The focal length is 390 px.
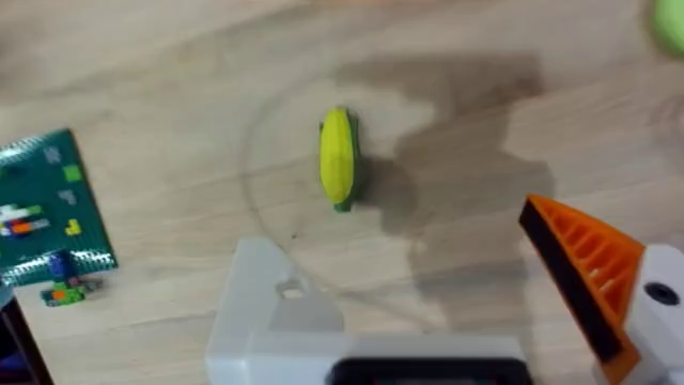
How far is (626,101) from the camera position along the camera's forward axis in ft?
1.035

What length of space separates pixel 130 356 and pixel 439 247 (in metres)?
0.386

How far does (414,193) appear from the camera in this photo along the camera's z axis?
36.2 centimetres

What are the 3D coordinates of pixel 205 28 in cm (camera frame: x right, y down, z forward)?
(-12.8, -16.2, 37.5)

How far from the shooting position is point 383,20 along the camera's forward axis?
13.49 inches

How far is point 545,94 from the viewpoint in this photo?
1.071 feet

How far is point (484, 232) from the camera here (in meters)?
0.356

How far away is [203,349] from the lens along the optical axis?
17.41 inches

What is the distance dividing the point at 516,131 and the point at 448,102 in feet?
0.207

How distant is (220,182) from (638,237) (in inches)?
15.21

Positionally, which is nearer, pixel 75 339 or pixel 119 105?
pixel 119 105

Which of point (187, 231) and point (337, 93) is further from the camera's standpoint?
point (187, 231)

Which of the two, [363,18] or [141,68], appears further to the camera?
[141,68]

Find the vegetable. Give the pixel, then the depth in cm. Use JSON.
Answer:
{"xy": [337, 157], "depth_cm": 33.4}

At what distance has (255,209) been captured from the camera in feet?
1.301

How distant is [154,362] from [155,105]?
0.297 m

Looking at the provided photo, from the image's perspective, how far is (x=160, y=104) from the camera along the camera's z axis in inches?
15.61

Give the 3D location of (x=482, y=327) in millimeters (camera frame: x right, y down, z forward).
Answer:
(138, 126, 374)
